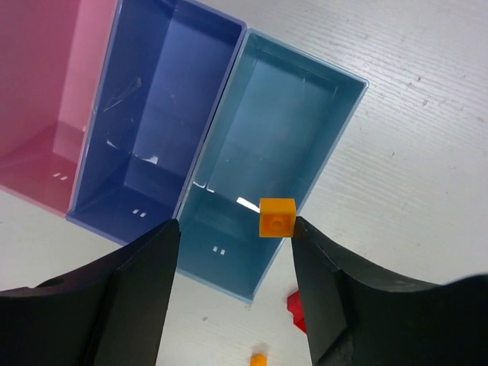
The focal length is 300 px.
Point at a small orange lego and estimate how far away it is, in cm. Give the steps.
Pixel: (277, 211)
Edge pixels: (277, 198), (277, 237)
Span in the image = 237 − 198 = 39 px
Physical span ≈ 1.9 cm
Distance from the camera = focal length × physical span ÷ span in the image = 300 × 1.9 ÷ 39 = 14.6 cm
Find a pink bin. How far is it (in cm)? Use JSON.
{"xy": [53, 40], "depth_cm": 22.7}
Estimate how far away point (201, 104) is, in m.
0.25
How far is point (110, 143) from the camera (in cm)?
22.7
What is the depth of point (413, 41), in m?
0.22
